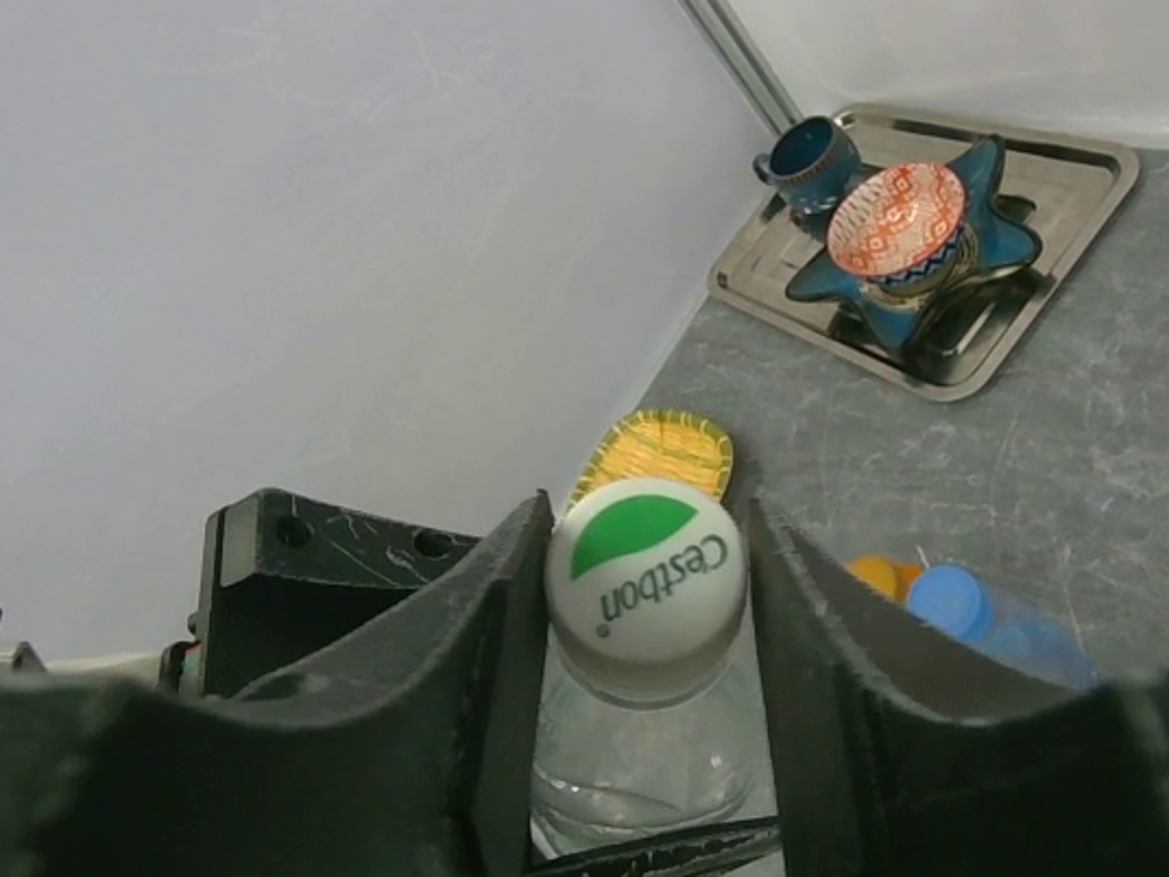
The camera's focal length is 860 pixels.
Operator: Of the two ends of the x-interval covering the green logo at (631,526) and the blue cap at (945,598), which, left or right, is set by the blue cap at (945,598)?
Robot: right
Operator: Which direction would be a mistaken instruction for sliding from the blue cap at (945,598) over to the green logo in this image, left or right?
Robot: right
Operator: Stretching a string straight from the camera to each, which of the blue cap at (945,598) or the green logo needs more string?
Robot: the blue cap
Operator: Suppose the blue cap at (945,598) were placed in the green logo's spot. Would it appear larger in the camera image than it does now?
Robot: yes
